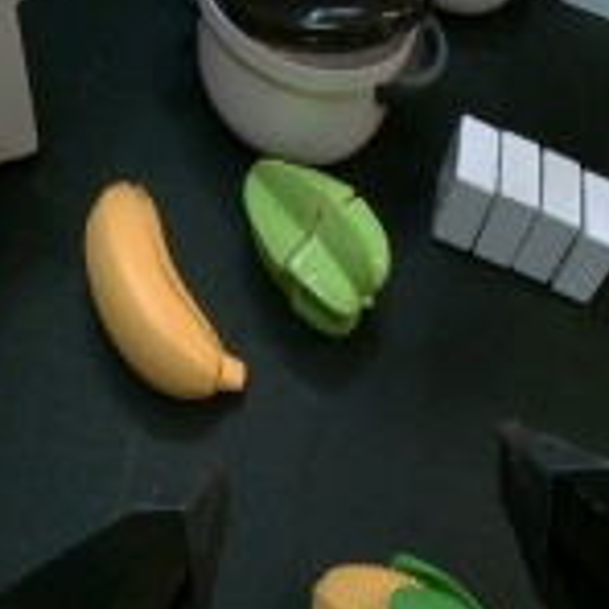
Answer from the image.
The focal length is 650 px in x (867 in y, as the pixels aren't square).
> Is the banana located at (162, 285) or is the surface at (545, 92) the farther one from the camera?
The surface at (545, 92).
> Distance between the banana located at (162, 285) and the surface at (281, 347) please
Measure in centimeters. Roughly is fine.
About 6 centimeters.
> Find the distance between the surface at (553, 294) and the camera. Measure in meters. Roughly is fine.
About 0.36 meters.
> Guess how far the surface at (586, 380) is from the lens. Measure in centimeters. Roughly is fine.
About 34 centimeters.
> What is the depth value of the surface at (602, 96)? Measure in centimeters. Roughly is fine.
About 46 centimeters.
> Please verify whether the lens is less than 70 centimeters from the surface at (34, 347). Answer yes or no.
Yes.
